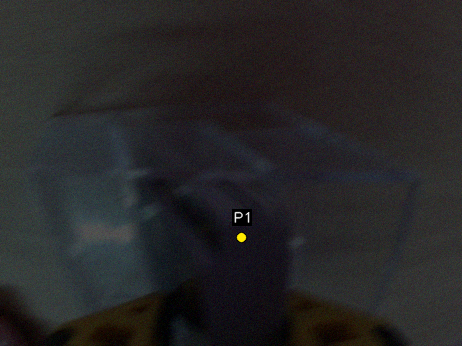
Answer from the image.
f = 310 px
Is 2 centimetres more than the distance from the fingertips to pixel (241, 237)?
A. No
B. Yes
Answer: A
